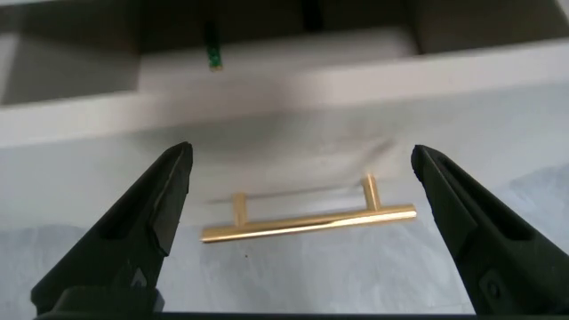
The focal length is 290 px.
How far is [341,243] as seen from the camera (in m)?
0.588

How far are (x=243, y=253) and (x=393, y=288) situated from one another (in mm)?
309

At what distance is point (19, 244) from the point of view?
0.699 m

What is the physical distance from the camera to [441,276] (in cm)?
55.5

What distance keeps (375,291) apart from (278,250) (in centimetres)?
20.5

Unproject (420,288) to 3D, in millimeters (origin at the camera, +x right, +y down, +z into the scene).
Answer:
(262, 249, 547)

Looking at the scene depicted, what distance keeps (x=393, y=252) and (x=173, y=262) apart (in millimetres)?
471

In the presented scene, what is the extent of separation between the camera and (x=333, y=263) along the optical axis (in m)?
0.581

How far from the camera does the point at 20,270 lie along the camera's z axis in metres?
0.679

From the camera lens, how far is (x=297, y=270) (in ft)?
1.940

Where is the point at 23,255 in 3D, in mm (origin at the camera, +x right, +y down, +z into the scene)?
(-623, 236, 692)

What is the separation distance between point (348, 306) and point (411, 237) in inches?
7.12

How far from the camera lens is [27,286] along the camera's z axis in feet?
2.168

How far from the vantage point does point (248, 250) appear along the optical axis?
0.621 m

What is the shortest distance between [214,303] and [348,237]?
1.046 ft

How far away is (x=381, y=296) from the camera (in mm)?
549

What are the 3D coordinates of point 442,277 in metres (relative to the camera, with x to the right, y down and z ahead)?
(0.308, 0.232, 0.554)

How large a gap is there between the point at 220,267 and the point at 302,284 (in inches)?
7.24
